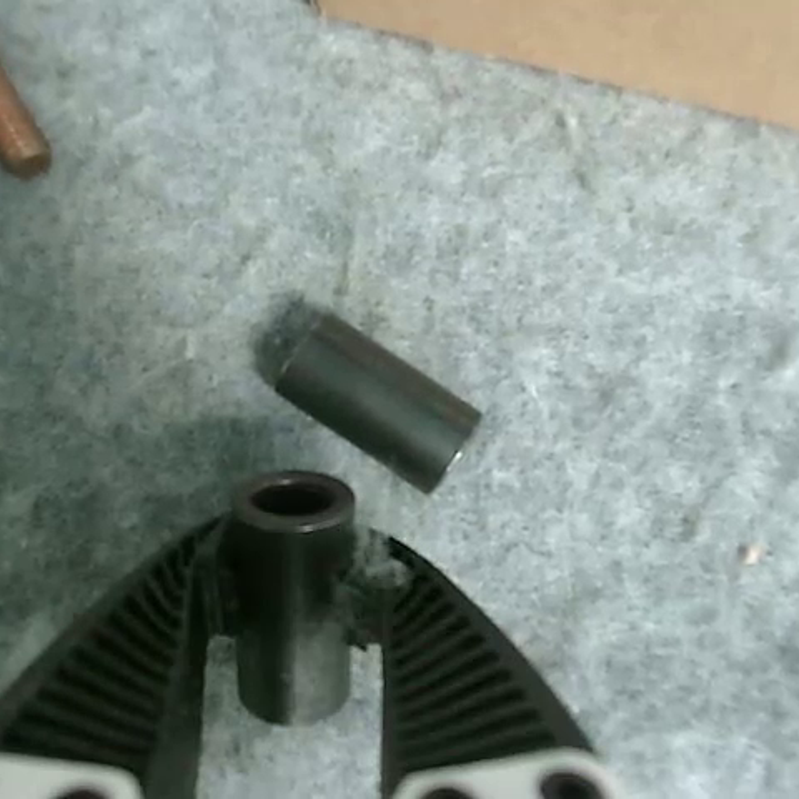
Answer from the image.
1. Would you mind estimating how wide the dark matte cylindrical metal sleeve at pixel (358, 390) is? Use metres.
0.016 metres.
2. Please estimate the real-world length of the dark matte cylindrical metal sleeve at pixel (358, 390), taking its longest visible dimension. Use metres.
0.033 metres.
